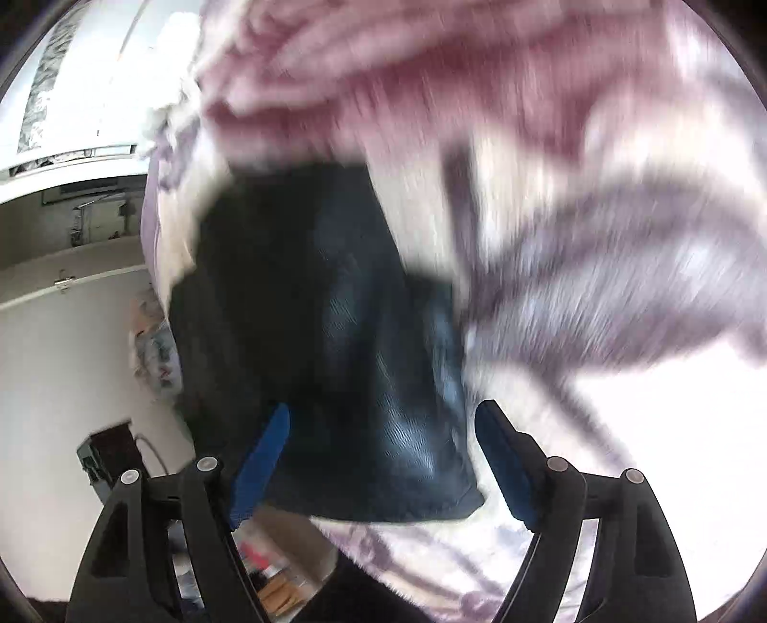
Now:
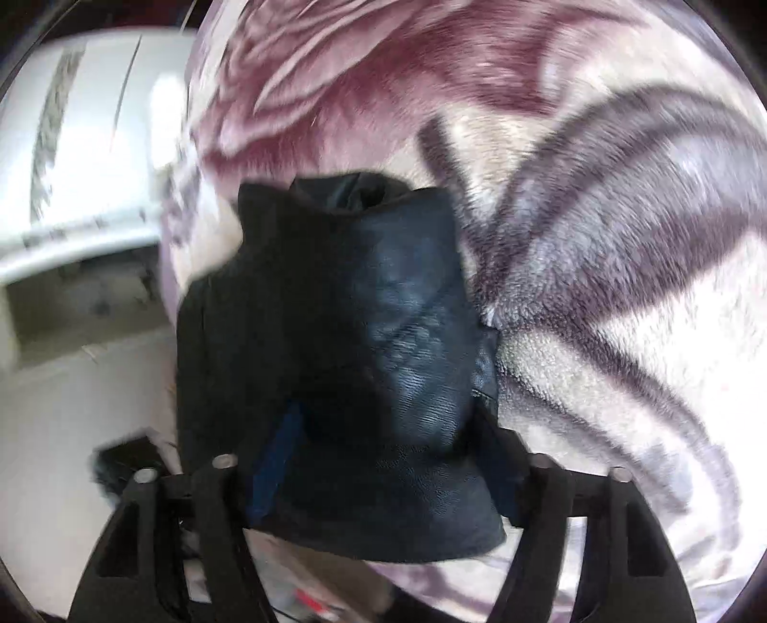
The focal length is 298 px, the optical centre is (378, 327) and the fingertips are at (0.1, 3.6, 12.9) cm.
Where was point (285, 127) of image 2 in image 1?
[303, 103]
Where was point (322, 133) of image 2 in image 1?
[343, 120]
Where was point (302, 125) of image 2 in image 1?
[322, 106]
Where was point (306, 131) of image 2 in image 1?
[325, 113]
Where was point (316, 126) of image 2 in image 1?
[338, 111]
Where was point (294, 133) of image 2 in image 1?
[312, 112]
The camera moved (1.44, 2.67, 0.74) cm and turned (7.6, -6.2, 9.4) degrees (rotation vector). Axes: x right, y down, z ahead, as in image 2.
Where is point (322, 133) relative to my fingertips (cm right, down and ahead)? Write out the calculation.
Match in image 1: (343, 120)
Lens distortion: large, but it has little effect on this depth
Corrected for the turn = (343, 120) rotated by (-7.6, 6.2, -9.4) degrees = (349, 181)
Parallax in y = 181 - 133 = 48 px
Pixels from centre = 181 - 327 = -146 px
Depth = (focal length * move down - pixels from centre * move ahead) / parallax = (298 * 2.67 - (-146) * 0.74) / 48 = (795.66 - (-108.04)) / 48 = 903.7 / 48 = 18.8 cm
Right of the camera: about -4.3 cm
Down from the camera: about -14.7 cm
From the fingertips = (right, down, depth) - fingertips = (-4.3, -14.7, 18.8) - (0.1, 3.6, 12.9) = (-4.4, -18.3, 5.9) cm
If I closed now, would that point be between the fingertips? no
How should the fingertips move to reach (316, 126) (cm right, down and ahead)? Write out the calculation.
Match in image 1: (338, 111)
Lens distortion: large, but it has little effect on this depth
Corrected for the turn = (338, 111) rotated by (-7.6, 6.2, -9.4) degrees = (344, 174)
Parallax in y = 174 - 126 = 48 px
Pixels from centre = 174 - 327 = -153 px
Depth = (focal length * move down - pixels from centre * move ahead) / parallax = (298 * 2.67 - (-153) * 0.74) / 48 = (795.66 - (-113.22)) / 48 = 908.88 / 48 = 18.9 cm
Right of the camera: about -4.8 cm
Down from the camera: about -15.6 cm
From the fingertips = (right, down, depth) - fingertips = (-4.8, -15.6, 18.9) - (0.1, 3.6, 12.9) = (-4.9, -19.2, 6.0) cm
If I closed now, would that point be between the fingertips? no
